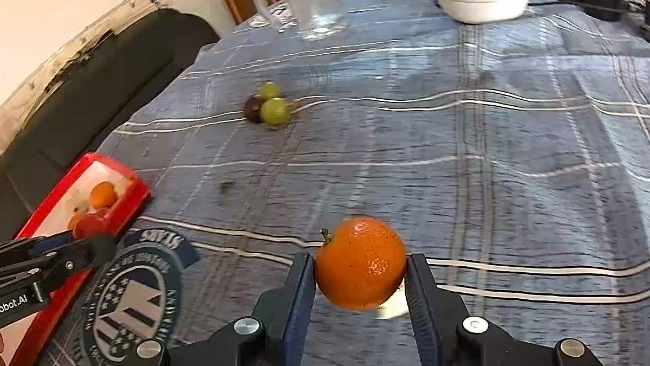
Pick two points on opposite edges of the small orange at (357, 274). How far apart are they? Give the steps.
True size ≈ 3.4 cm
Edges: (348, 309), (373, 217)
Apparent size = √((373 - 348)² + (309 - 217)²) = 95 px
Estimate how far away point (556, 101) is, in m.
0.223
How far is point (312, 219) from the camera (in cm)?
21.0
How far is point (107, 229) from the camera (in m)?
0.169
